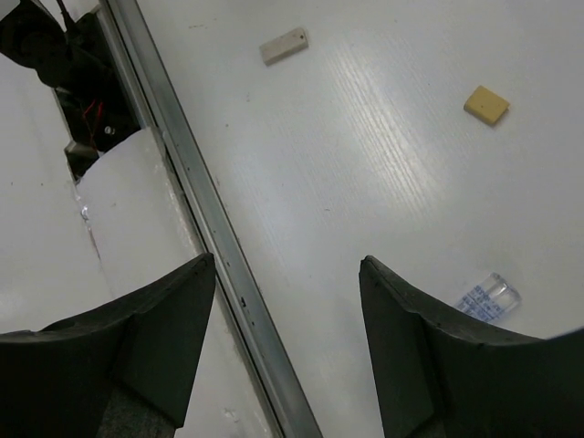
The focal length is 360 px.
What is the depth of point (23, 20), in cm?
35.5
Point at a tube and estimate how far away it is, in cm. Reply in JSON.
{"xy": [488, 296], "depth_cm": 30.3}
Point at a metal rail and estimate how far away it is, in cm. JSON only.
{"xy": [205, 224], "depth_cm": 44.1}
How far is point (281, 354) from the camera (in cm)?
39.6
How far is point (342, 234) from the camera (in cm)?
37.3
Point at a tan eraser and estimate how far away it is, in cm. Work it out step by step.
Location: (485, 104)
Opposite edges: (471, 95), (502, 116)
Span in pixels = √((502 − 471)² + (116 − 95)²) = 37 px
True span ≈ 3.4 cm
Depth = focal length × true span ÷ span in pixels = 360 × 3.4 ÷ 37 = 33.1 cm
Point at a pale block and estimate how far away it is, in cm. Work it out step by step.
Location: (284, 46)
Opposite edges: (262, 56), (306, 35)
Span in pixels = √((306 − 262)² + (56 − 35)²) = 49 px
True span ≈ 5.5 cm
Depth = focal length × true span ÷ span in pixels = 360 × 5.5 ÷ 49 = 40.4 cm
